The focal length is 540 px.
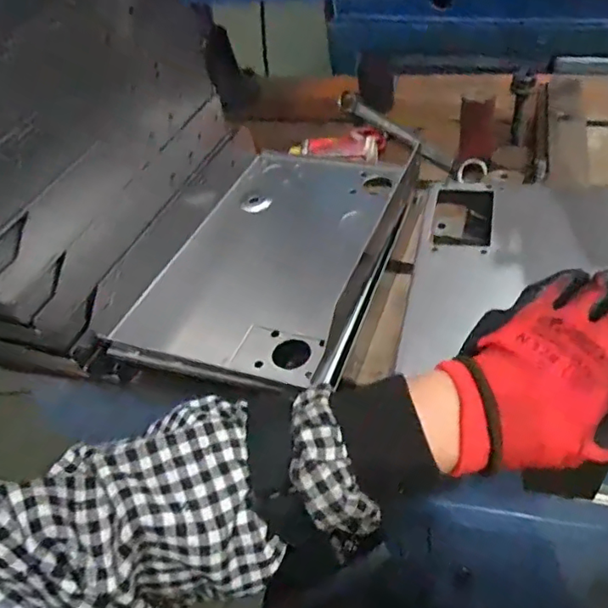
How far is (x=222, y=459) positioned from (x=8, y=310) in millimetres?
239

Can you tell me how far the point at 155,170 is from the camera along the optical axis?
0.534 meters

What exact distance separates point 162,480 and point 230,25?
2.642 feet

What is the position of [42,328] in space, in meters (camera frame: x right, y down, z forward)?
(-0.198, 0.019, 0.446)

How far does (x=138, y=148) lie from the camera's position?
516 millimetres

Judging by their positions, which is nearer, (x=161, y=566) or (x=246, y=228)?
(x=161, y=566)

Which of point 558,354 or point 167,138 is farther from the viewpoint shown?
point 167,138

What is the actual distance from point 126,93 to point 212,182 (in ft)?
0.437

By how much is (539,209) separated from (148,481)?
0.326 m

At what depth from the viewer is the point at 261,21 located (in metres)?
0.918

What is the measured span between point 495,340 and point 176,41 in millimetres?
423

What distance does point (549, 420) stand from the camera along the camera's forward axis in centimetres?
25.4

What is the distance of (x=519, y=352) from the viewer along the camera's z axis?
0.893ft

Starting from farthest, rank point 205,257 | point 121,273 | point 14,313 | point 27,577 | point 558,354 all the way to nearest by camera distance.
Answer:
point 205,257
point 121,273
point 14,313
point 558,354
point 27,577

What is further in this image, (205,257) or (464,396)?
(205,257)

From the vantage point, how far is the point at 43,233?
43.1 cm

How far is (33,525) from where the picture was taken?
234 mm

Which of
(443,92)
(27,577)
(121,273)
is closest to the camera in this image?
(27,577)

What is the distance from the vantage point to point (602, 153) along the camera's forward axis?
62.5 centimetres

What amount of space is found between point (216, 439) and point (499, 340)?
0.509 ft

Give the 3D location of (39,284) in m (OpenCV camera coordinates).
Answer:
(-0.195, -0.015, 0.436)

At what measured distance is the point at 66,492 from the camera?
25.4 cm

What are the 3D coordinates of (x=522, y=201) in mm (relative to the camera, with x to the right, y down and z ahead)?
(172, -80, 406)
